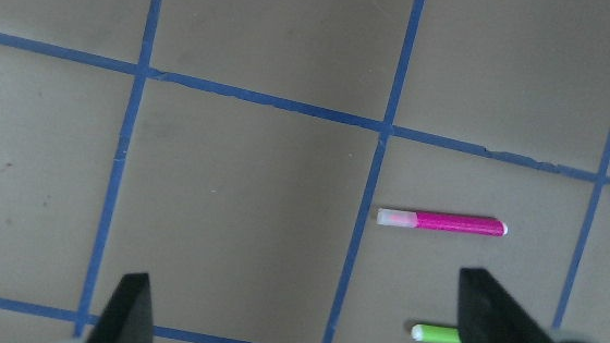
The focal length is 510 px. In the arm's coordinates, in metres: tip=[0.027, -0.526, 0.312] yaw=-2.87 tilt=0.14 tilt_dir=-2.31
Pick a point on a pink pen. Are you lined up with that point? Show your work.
Pink pen: pixel (388, 218)
Going straight down, the gripper lands at: (237, 149)
Error right in the image ~ 0.145 m
Error up in the image ~ -0.073 m
Image right, in the arm's axes = (cos(yaw), sin(yaw)) = (cos(-2.87), sin(-2.87)) = (-0.963, -0.268)
Image up, in the arm's axes = (-sin(yaw), cos(yaw)) = (0.268, -0.963)
Move = error right * image right + error up * image up = 0.145 * (-0.963, -0.268) + (-0.073) * (0.268, -0.963) = (-0.159, 0.031) m
Target = tip + move = (0.027, -0.526) + (-0.159, 0.031) = (-0.132, -0.495) m
Length of the move = sqrt((-0.159)**2 + 0.031**2) = 0.162 m
Lined up (within 0.02 m)? 0.162 >= 0.02, so no
